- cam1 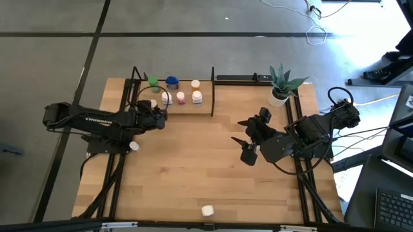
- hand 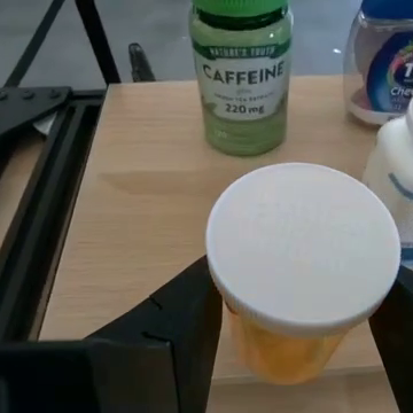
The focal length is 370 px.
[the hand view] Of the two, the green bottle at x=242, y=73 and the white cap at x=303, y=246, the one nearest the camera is the white cap.
